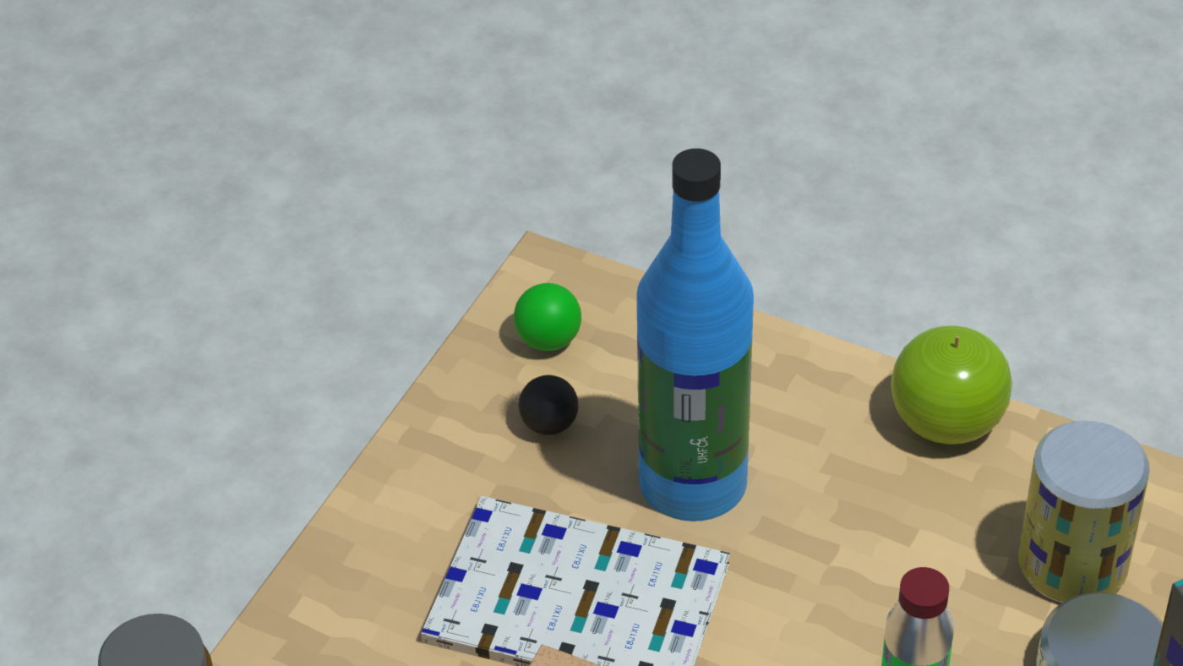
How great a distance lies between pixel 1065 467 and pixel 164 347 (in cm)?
155.6

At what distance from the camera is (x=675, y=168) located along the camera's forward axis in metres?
1.546

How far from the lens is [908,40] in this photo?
3.301m

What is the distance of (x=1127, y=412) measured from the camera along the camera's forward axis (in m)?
2.849

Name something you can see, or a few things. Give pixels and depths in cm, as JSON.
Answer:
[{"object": "can", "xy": [1082, 510], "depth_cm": 160.9}, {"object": "bottle", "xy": [694, 356], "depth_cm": 161.8}]

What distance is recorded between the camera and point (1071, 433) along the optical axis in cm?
164.3

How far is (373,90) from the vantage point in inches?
128.23

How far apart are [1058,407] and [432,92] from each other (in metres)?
0.924

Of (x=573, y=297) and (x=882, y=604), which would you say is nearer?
(x=882, y=604)

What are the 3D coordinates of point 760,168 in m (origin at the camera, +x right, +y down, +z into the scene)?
(0.211, -0.205, 3.139)

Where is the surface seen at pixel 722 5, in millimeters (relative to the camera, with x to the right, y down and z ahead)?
(175, -437, 3358)

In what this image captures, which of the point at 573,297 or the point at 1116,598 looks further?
the point at 573,297

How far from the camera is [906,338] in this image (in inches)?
115.55

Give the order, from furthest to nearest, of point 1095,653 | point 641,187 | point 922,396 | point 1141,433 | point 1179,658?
1. point 641,187
2. point 1141,433
3. point 922,396
4. point 1095,653
5. point 1179,658

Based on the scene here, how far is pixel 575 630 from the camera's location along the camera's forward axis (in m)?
1.665

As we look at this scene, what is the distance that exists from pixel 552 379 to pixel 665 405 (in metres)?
0.141

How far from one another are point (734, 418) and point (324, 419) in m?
1.257

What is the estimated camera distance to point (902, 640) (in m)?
1.551
